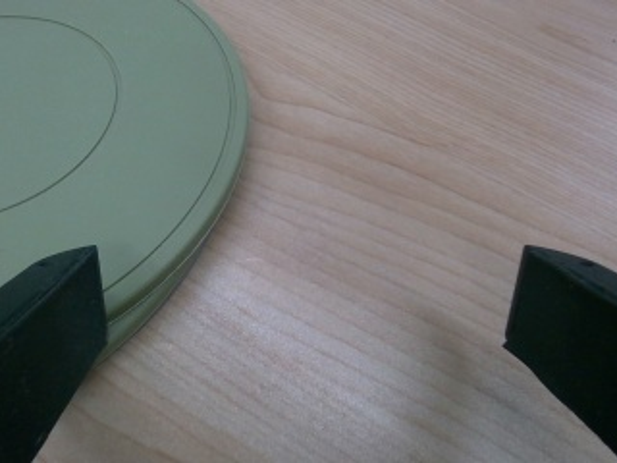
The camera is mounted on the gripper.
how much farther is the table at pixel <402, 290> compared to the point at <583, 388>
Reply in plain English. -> The depth gap between the point at <583, 388> and the farther table at pixel <402, 290> is 1.9 in.
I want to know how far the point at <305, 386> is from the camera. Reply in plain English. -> By my estimate, the point at <305, 386> is 4.2 in from the camera.
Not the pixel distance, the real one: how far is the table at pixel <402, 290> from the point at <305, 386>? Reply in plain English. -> The table at pixel <402, 290> and the point at <305, 386> sit about 1.5 in from each other.
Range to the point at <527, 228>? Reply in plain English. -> The point at <527, 228> lies at roughly 5.4 in from the camera.
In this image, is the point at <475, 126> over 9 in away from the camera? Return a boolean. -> false
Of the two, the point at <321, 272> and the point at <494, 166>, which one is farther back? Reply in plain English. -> Seen from the camera, of the point at <321, 272> and the point at <494, 166> the further one is the point at <494, 166>.
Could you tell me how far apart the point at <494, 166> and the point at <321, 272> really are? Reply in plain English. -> Going straight from the point at <494, 166> to the point at <321, 272> covers 2.9 in.
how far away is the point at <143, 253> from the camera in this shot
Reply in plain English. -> The range from the camera to the point at <143, 253> is 3.6 in.
